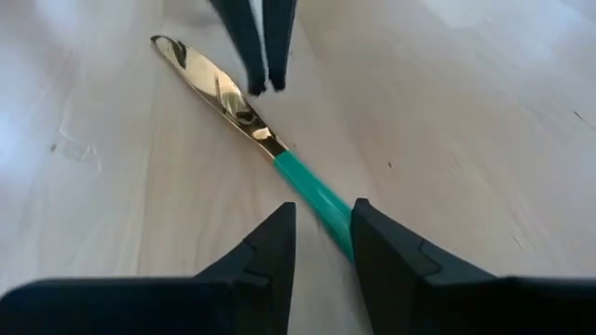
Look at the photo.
State how much farther from the camera the surface at x=241, y=244 is than the surface at x=43, y=295. (in centimeters) Don't use digits.
=> Four centimetres
Of the surface at x=385, y=258 and the surface at x=460, y=300, is the latter farther from the camera?
=> No
Please identify which of the surface at x=402, y=264 and the surface at x=25, y=308 is nearest the camera.
=> The surface at x=25, y=308
What's the distance from my viewpoint to the surface at x=385, y=309, in centimeters? Don't use digits.
=> Eight centimetres
